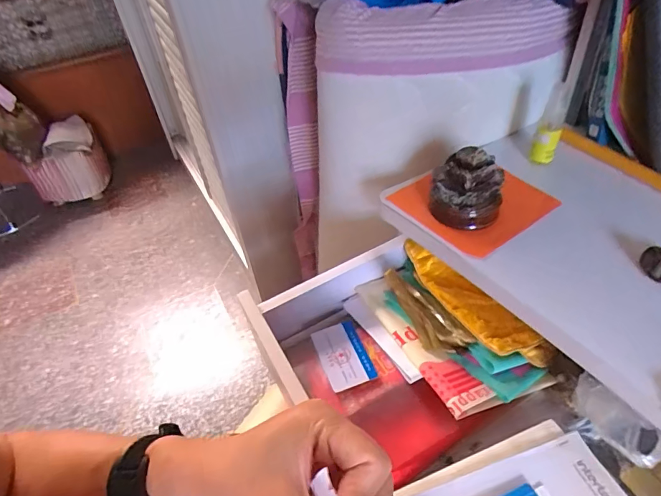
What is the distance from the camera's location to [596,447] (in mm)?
451

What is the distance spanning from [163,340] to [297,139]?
82.7cm

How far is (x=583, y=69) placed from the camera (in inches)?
22.67

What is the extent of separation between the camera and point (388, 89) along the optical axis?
581 mm

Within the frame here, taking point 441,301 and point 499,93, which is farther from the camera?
point 499,93

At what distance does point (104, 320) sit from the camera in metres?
1.442

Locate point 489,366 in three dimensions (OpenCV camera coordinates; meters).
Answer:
(0.174, 0.130, 0.479)

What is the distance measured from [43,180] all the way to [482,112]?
1760 mm

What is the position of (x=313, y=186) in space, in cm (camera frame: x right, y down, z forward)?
(-3.7, -13.5, 96.0)

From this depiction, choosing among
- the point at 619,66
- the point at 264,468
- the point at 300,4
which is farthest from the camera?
the point at 300,4

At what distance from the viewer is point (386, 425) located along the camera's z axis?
1.529ft

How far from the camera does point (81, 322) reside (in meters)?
1.429

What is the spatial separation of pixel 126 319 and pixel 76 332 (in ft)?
0.512

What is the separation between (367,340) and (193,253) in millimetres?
1264

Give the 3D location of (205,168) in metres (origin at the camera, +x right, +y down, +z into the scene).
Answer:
(-0.426, -0.270, 1.489)

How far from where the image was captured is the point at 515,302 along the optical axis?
1.480ft

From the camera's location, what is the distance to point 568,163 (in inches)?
22.31

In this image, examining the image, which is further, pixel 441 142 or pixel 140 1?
pixel 140 1

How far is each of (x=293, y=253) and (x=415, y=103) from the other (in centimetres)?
65.4

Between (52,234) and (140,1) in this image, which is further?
(52,234)

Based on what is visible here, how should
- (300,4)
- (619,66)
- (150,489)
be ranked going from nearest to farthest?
(150,489) < (619,66) < (300,4)

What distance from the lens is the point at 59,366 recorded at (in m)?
1.313

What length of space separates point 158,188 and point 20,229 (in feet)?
1.829
